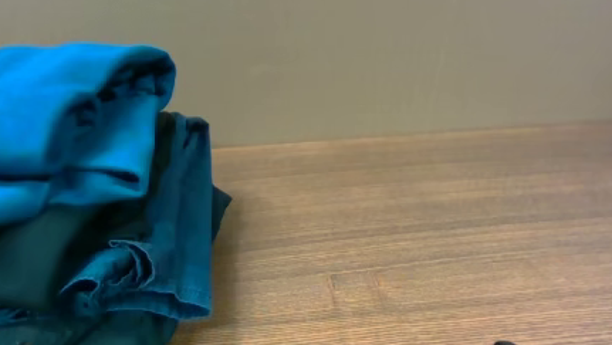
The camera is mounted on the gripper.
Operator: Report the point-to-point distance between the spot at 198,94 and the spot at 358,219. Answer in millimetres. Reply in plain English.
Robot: 271 millimeters
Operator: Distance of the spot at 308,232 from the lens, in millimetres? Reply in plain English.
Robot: I'd estimate 438 millimeters.
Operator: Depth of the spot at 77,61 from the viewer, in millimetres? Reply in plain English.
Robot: Around 329 millimeters.
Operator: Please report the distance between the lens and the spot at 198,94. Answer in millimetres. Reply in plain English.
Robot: The camera is 585 millimeters from the spot at 198,94.
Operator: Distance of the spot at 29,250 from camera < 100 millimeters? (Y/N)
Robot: N
